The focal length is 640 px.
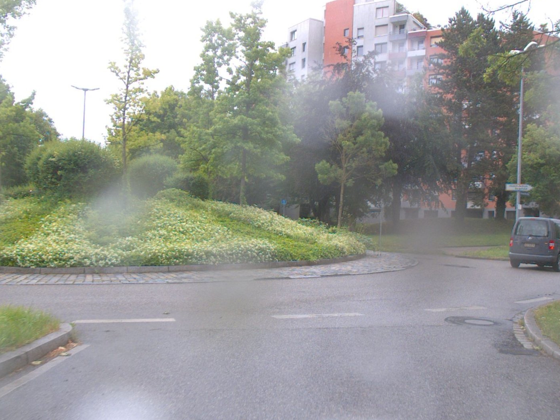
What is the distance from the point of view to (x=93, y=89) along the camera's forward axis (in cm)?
4541

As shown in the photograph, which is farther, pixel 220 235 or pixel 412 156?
pixel 412 156

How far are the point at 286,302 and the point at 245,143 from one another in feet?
43.2

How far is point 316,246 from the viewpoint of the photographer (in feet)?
64.6

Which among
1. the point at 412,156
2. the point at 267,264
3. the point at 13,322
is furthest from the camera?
the point at 412,156

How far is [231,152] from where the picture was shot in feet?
82.5

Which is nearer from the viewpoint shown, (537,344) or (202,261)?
(537,344)

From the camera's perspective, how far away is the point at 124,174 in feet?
75.1

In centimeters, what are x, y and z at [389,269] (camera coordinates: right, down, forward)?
(313, 162, 1846)

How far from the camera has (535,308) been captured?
10.9 m

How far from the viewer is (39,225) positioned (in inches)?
726

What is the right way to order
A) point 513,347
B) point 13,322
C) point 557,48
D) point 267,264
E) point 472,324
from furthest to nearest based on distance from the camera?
1. point 267,264
2. point 557,48
3. point 472,324
4. point 513,347
5. point 13,322

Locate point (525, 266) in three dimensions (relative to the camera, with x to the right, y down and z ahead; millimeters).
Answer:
(8915, 1951, 23276)

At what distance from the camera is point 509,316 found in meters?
10.8

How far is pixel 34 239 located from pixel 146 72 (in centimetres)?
671

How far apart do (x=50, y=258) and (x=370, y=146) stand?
95.1 ft

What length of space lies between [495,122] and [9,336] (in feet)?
186

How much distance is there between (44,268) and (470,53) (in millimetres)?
10637

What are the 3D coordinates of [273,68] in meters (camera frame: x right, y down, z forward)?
(-0.26, -5.42, 25.99)

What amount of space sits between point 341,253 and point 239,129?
24.5 feet

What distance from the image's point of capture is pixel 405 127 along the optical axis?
51.1 meters

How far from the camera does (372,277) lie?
16.2m

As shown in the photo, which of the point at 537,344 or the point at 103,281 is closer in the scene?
the point at 537,344
